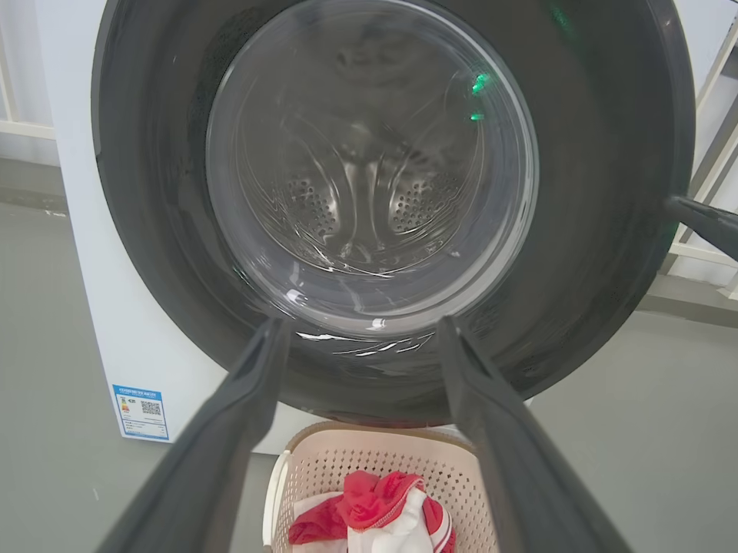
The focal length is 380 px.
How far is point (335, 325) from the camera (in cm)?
43.5
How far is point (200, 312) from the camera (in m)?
0.41
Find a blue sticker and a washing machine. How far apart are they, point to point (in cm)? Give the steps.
Blue sticker: pixel (137, 402), depth ≈ 52.6 cm
Washing machine: pixel (431, 129), depth ≈ 36.9 cm
Offset in the image plane ≈ 51.0 cm
Depth offset = 52.6 - 36.9 = 15.7 cm
Total distance = √(offset in the image plane² + depth offset²) = √(51.0² + 15.7²) = 53.4 cm
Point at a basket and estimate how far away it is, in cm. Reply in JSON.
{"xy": [332, 450], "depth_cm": 52.1}
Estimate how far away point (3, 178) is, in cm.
107.3
